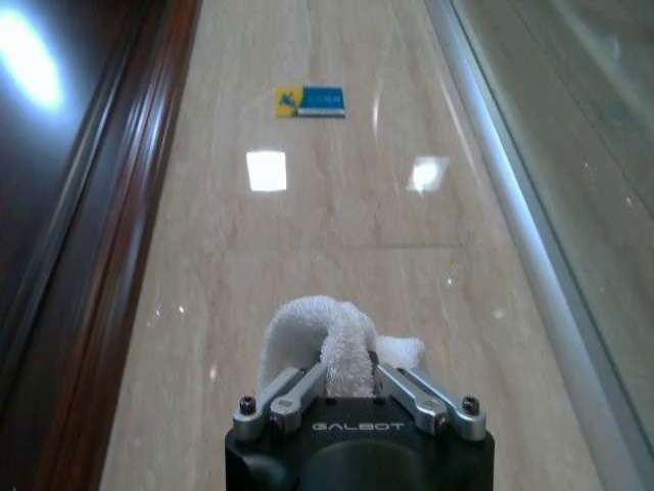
The image puts the surface at (177, 44) at a depth of 0.604 metres.
Between the surface at (8, 187) and the surface at (198, 251), the lens is nearest to the surface at (198, 251).
The actual distance between the surface at (198, 251) and the surface at (226, 219) is close to 0.048 metres.
The surface at (226, 219) appears at a camera distance of 0.426 metres.
The surface at (93, 309) is at a depth of 0.360 metres.
